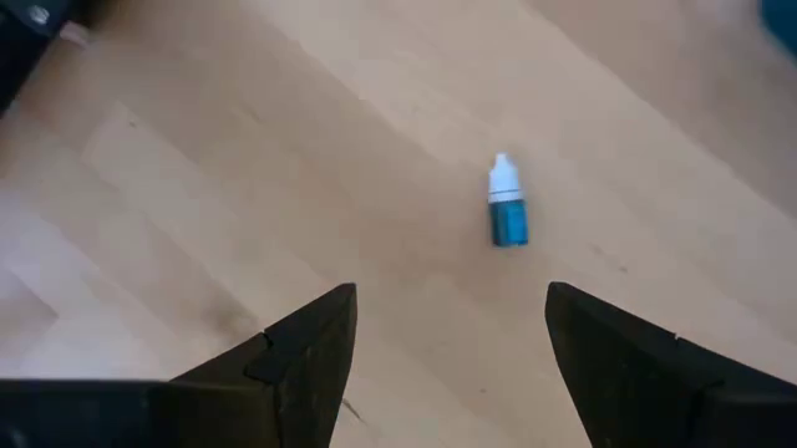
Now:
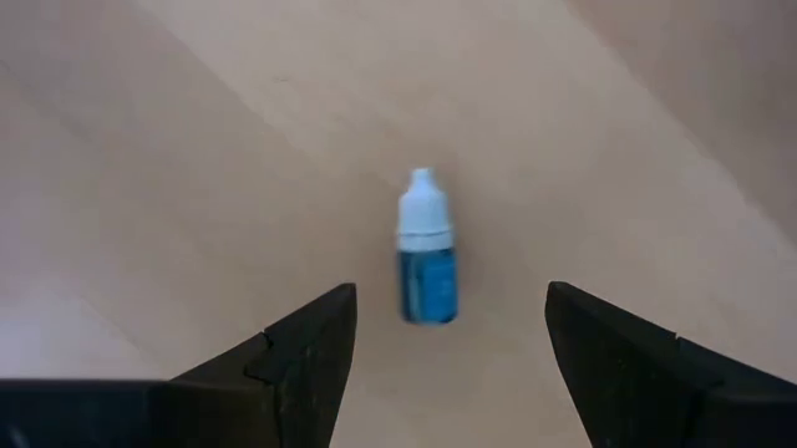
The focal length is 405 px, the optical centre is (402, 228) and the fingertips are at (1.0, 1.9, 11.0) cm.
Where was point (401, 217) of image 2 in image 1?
[490, 183]
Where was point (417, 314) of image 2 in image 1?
[504, 241]
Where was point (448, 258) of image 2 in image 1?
[520, 204]
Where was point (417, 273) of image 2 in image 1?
[502, 215]
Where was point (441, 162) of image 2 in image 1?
[516, 153]
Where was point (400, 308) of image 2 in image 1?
[492, 239]
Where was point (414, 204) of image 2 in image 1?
[497, 174]
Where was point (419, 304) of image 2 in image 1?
[504, 233]
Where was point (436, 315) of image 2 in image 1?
[516, 239]
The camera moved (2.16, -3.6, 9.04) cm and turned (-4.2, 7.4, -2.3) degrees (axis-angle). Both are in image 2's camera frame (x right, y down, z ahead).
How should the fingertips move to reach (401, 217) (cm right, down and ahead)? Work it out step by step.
In image 1: (490, 183)
Lens distortion: small
Corrected for the turn = (490, 183) rotated by (4.2, -7.4, 2.3) degrees = (439, 156)
Shift in y = 156 - 217 = -61 px
Pixels from centre = 156 - 228 = -72 px
Depth = (focal length · move down - pixels from centre · move ahead) / shift = (405 · (-3.6) - (-72) · 9.04) / (-61) = (-1458 - (-650.88)) / (-61) = -807.12 / (-61) = 13.2 cm
Right of the camera = (x - centre x) · depth / focal length = (401 - 402) · 13.2 / 405 = 0.0 cm
Down from the camera = (y - centre y) · depth / focal length = (217 - 228) · 13.2 / 405 = -0.4 cm
Offset = (right, down, depth) - fingertips = (0.0, -0.4, 13.2) - (1.0, 1.9, 11.0) = (-1.0, -2.3, 2.2) cm
If I closed now, would that point be between the fingertips? no
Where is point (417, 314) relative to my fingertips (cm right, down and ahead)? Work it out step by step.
In image 1: (504, 241)
Lens distortion: small
Corrected for the turn = (504, 241) rotated by (4.2, -7.4, 2.3) degrees = (450, 214)
Shift in y = 214 - 314 = -100 px
Pixels from centre = 214 - 228 = -14 px
Depth = (focal length · move down - pixels from centre · move ahead) / shift = (405 · (-3.6) - (-14) · 9.04) / (-100) = (-1458 - (-126.56)) / (-100) = -1331.44 / (-100) = 13.3 cm
Right of the camera = (x - centre x) · depth / focal length = (417 - 402) · 13.3 / 405 = 0.5 cm
Down from the camera = (y - centre y) · depth / focal length = (314 - 228) · 13.3 / 405 = 2.8 cm
Offset = (right, down, depth) - fingertips = (0.5, 2.8, 13.3) - (1.0, 1.9, 11.0) = (-0.5, 0.9, 2.3) cm
If I closed now, would that point be between the fingertips? no
